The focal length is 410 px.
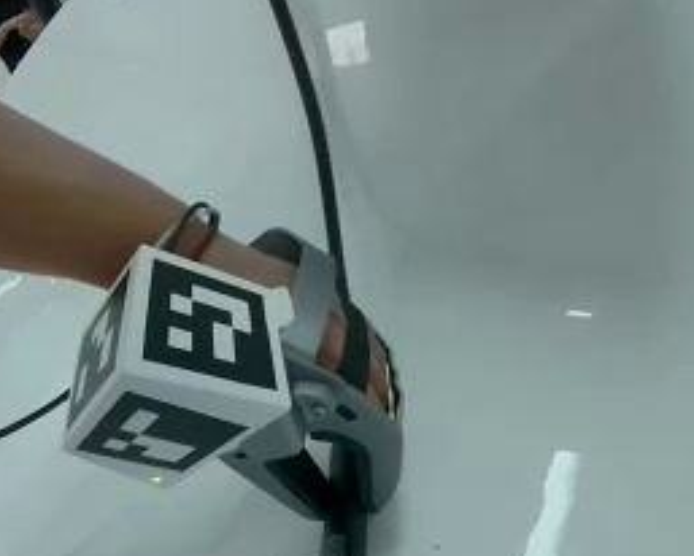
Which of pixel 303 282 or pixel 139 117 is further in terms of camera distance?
pixel 139 117

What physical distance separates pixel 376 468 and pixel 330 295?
0.10 meters

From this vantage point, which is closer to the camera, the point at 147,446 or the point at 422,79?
the point at 147,446

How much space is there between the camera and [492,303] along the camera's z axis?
1.242ft

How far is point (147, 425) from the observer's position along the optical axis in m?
0.13

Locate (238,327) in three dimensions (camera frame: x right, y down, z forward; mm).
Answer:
(-44, 19, 161)

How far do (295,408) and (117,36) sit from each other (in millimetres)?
532

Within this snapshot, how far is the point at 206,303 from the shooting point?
159 millimetres

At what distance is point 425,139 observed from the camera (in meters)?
0.37

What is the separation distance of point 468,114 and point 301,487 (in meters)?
0.32

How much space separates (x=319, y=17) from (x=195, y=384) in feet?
1.20

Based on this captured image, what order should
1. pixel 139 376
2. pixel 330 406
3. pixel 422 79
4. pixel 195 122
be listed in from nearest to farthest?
pixel 139 376
pixel 330 406
pixel 422 79
pixel 195 122

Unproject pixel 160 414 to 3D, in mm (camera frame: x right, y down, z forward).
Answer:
(-66, 47, 130)

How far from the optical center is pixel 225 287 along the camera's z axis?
0.17 metres

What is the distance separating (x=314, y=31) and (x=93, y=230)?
0.30 metres

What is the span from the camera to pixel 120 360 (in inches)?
4.59

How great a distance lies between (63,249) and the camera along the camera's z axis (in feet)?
0.56

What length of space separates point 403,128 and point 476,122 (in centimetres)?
6.4

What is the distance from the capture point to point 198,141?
0.47 m

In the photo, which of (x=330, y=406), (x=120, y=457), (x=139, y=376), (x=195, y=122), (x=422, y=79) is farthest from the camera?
(x=195, y=122)

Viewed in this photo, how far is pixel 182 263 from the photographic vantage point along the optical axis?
166mm

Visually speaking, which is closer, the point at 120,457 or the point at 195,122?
the point at 120,457

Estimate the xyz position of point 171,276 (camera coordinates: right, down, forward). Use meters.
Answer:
(-0.070, -0.002, 0.156)
